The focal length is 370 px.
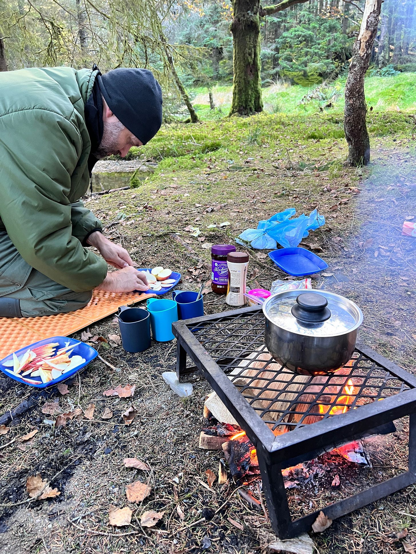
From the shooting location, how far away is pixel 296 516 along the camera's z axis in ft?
4.68

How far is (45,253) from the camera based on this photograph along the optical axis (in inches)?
86.1

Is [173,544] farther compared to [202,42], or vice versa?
[202,42]

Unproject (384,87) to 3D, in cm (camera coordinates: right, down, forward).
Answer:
(632, -679, 1332)

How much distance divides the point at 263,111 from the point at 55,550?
12867 millimetres

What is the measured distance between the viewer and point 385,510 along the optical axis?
146cm

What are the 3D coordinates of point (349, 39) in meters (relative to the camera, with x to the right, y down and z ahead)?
(7.19, -12.15, 18.97)

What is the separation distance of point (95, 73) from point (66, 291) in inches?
58.7

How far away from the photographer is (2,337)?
8.14ft

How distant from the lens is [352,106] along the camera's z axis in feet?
18.2

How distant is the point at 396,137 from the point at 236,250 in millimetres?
5881

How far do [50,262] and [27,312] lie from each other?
72 centimetres

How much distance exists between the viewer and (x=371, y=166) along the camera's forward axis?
5.80m

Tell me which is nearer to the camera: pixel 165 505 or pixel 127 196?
pixel 165 505

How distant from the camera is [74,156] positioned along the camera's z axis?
2.24 m

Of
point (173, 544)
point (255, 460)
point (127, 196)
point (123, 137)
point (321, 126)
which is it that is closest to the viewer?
point (173, 544)

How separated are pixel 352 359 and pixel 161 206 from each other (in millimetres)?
4013

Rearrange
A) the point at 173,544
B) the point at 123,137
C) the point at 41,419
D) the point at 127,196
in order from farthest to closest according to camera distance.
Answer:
1. the point at 127,196
2. the point at 123,137
3. the point at 41,419
4. the point at 173,544

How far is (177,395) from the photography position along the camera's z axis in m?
2.10

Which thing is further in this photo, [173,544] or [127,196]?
[127,196]

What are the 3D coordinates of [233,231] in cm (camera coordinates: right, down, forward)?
(30, -52, 425)

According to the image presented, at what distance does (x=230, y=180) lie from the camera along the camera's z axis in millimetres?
6207

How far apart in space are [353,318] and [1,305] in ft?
7.89
